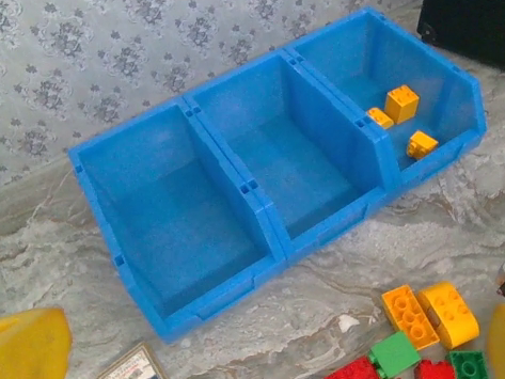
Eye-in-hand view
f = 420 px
**Question:** Which side of the gripper, from the camera's view, would an incorrect description put the smaller green brick at (391, 356) on, left or right?
**Answer:** left

**Question:** To tow the smaller green brick at (391, 356) further from the centre of the photo, which side of it should the rope be tied to, right or left?
**Answer:** right

